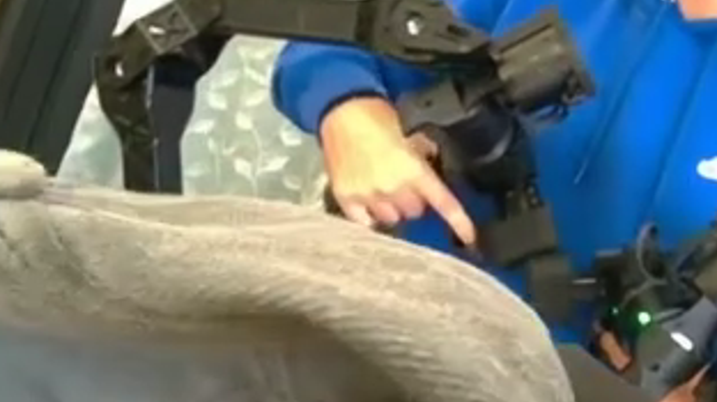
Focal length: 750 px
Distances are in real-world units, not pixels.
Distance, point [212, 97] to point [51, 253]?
approx. 247.8cm
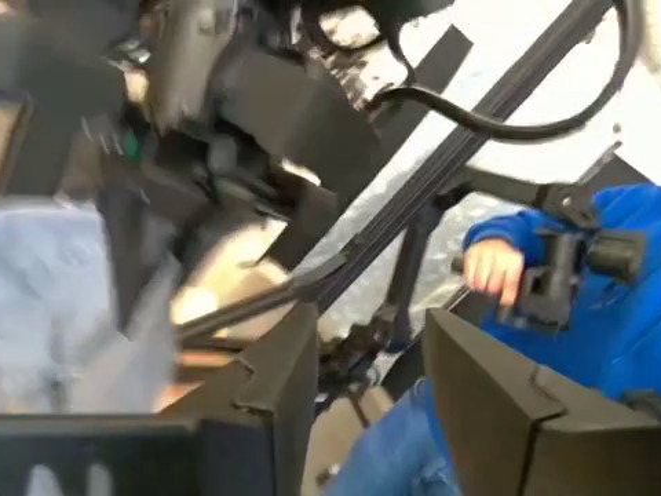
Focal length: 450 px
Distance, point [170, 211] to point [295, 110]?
approx. 7.3cm
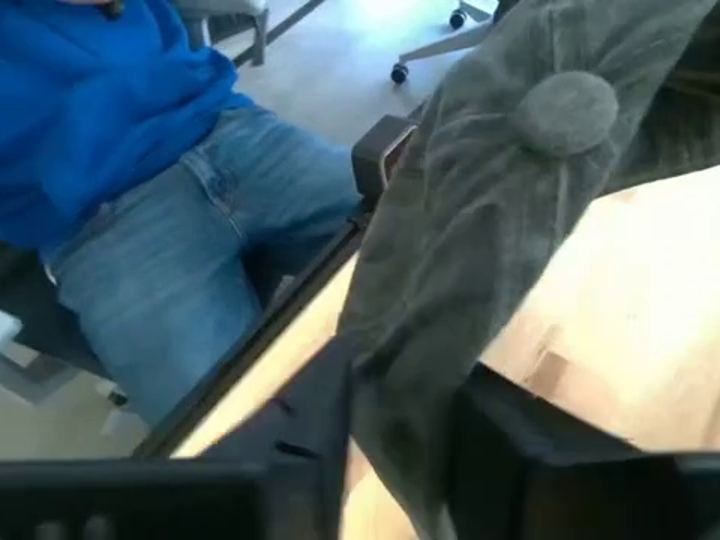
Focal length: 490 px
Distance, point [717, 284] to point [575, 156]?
approx. 27.7cm
